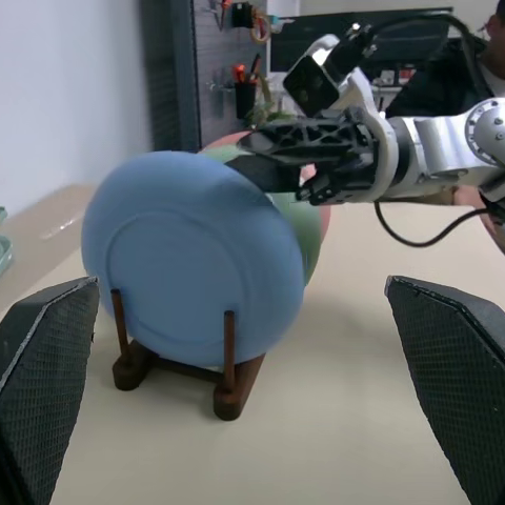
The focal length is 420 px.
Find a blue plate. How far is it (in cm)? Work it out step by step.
Pixel: (195, 246)
Edges: (108, 176), (275, 342)
Span in the image = sqrt((275 - 108)^2 + (342 - 176)^2) = 235 px
Physical span ≈ 17.0 cm
Depth = focal length * physical span / span in the image = 420 * 17.0 / 235 = 30.4 cm
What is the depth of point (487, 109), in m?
0.290
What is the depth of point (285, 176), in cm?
27.9
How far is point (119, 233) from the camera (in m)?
0.295
